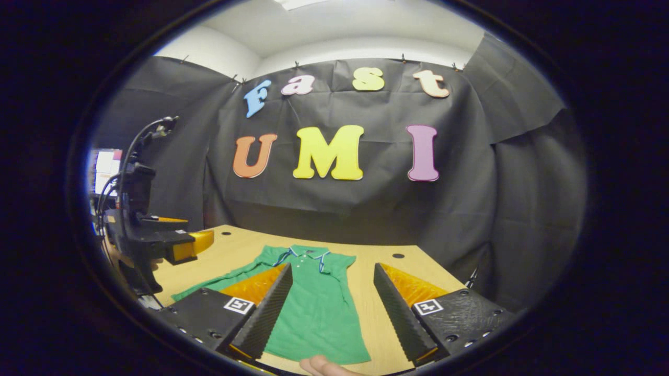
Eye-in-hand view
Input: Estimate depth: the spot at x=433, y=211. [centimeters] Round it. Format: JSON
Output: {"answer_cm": 72}
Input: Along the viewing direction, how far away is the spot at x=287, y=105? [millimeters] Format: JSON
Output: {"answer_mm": 884}
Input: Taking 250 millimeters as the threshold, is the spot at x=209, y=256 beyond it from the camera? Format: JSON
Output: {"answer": true}
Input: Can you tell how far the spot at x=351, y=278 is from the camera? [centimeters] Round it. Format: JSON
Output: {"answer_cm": 45}
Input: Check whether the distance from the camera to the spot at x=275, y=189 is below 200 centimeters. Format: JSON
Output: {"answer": true}
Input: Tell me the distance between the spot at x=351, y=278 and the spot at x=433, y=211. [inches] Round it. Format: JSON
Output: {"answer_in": 21}
